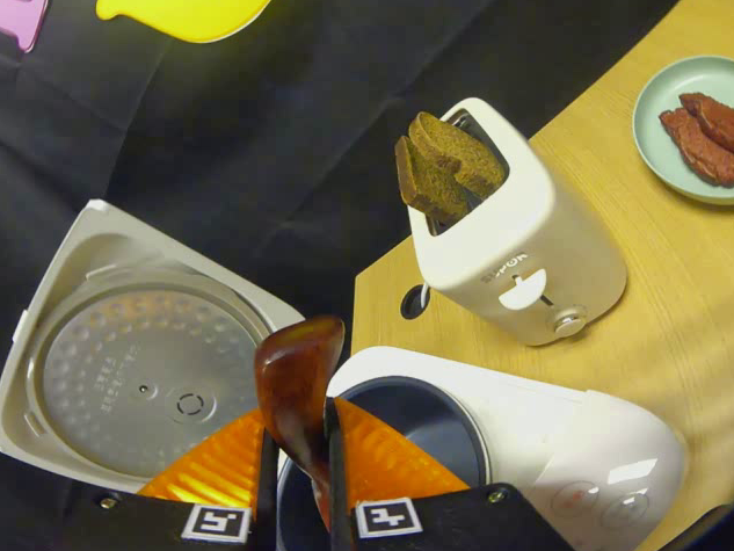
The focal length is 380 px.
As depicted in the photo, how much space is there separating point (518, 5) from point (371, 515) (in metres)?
0.629

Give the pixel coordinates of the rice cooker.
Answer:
[596,448]

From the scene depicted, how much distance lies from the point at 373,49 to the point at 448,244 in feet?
1.278

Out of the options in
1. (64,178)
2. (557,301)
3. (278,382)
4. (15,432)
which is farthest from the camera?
(64,178)

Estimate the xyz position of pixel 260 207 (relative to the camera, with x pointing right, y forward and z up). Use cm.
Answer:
(-19.8, 67.0, 14.5)

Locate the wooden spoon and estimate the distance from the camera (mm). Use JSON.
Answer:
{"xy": [295, 378], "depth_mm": 102}

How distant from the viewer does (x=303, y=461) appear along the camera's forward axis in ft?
0.382

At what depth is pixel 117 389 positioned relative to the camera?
21.0cm

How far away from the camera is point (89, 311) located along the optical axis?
19.3cm

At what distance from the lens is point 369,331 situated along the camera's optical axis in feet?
2.017

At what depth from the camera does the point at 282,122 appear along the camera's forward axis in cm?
54.7

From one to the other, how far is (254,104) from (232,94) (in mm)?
42

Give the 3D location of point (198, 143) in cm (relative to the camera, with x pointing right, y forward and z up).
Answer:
(-28.8, 56.8, 26.2)

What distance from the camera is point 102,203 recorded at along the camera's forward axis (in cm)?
18.6

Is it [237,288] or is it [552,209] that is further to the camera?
[237,288]

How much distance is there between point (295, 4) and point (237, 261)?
1.926 ft

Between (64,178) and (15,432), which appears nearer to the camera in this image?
(15,432)

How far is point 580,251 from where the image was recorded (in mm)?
241

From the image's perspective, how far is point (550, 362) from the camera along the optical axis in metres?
0.335
